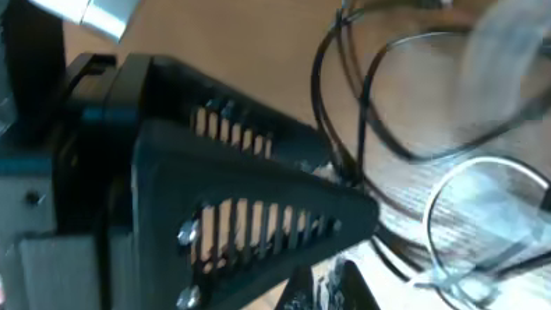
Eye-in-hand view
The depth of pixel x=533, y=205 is 24.9 cm.
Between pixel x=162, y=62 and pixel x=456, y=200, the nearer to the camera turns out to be pixel x=162, y=62.
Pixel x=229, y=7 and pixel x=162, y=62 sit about 22.5 cm from each other.
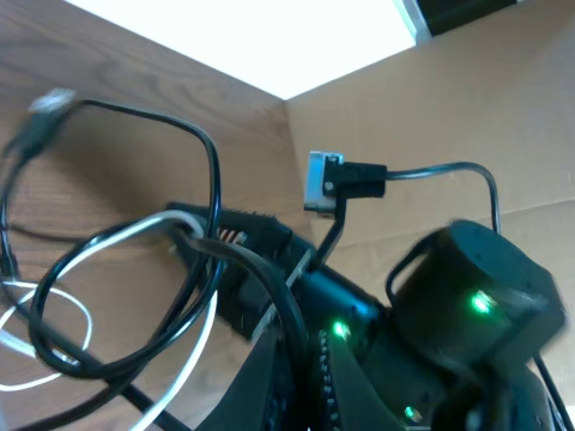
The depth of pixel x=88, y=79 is 52.6 cm.
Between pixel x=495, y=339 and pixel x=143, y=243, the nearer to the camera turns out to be pixel x=495, y=339.
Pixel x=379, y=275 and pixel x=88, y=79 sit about 71.5 cm from each other.
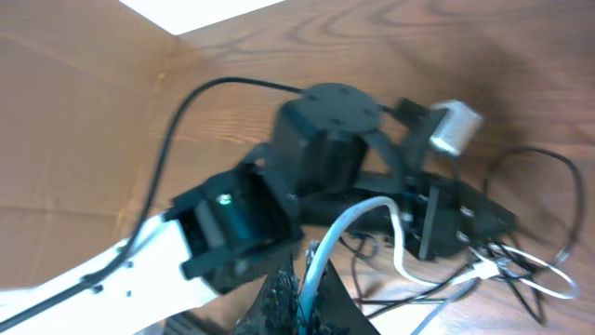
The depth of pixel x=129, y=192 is 92.1 cm.
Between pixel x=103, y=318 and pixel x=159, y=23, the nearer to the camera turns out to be pixel x=103, y=318.
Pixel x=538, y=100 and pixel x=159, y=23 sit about 99.0 cm from each other.
